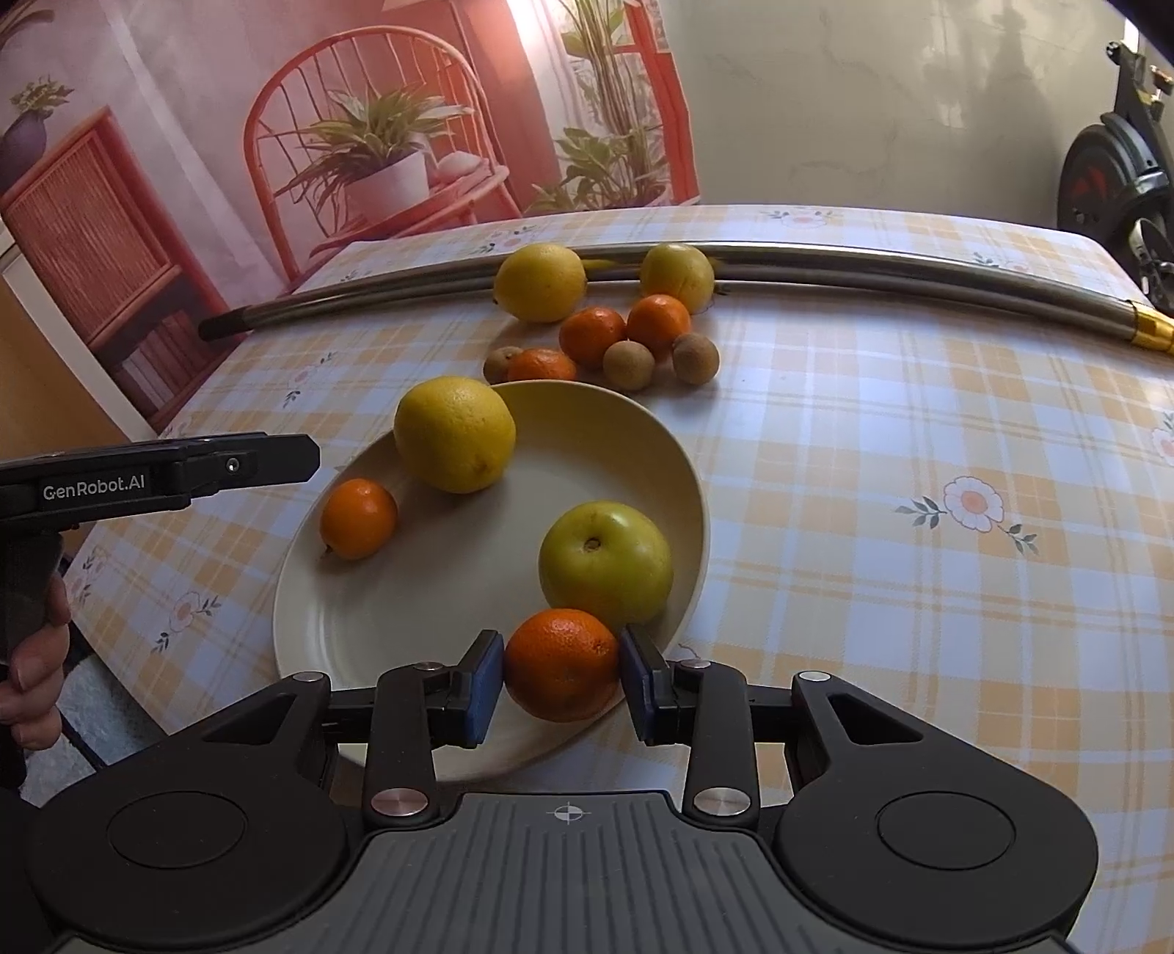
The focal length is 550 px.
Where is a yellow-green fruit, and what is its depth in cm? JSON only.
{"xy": [454, 425], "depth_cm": 23.4}
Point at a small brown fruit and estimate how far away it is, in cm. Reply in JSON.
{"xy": [695, 356], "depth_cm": 26.7}
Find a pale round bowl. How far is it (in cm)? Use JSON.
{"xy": [454, 574], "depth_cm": 24.1}
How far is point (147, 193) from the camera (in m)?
0.489
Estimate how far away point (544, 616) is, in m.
0.127
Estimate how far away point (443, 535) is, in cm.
25.7
